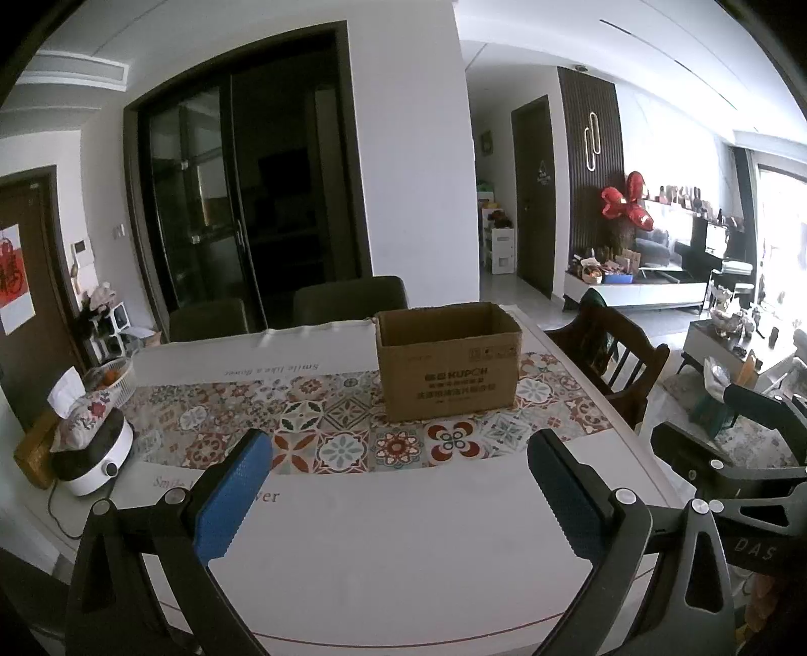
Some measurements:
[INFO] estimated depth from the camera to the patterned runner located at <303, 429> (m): 0.53
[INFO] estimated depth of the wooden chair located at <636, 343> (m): 0.60
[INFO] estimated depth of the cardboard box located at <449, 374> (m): 0.49
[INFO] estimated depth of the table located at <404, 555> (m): 0.31
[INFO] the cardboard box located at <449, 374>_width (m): 0.23
